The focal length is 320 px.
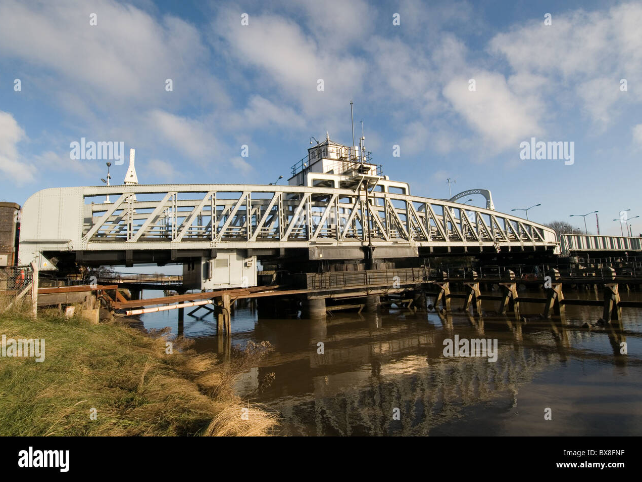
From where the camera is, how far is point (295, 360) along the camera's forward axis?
1534 centimetres

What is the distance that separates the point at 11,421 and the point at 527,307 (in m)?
34.7

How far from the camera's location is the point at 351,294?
2746cm

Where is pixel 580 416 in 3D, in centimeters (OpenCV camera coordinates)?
(699, 472, 848)

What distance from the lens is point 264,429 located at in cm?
697

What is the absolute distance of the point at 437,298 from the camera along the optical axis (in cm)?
3111

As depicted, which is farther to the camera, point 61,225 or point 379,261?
point 379,261

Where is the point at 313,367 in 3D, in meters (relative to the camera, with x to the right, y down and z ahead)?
(-0.33, 5.70, 14.24)

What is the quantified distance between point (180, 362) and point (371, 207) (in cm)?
2225

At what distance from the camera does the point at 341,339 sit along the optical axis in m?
20.0

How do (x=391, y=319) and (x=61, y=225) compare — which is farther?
(x=391, y=319)

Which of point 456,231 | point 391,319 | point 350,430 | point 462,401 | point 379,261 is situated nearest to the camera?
point 350,430

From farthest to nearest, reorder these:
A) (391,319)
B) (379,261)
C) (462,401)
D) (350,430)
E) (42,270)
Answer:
(379,261), (391,319), (42,270), (462,401), (350,430)

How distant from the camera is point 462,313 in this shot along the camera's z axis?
27545 mm

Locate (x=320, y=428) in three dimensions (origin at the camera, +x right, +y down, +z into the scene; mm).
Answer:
(-8, 4916, 8281)

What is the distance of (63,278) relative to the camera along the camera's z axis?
19.8m

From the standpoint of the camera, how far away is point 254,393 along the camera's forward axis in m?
11.2

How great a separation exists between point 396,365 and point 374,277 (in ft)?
46.6

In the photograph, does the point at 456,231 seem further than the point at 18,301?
Yes

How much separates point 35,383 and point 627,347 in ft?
72.8

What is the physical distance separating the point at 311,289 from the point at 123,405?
18.9 meters

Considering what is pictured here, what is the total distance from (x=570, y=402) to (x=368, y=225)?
21.8 meters

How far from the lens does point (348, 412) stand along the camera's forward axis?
9202 mm
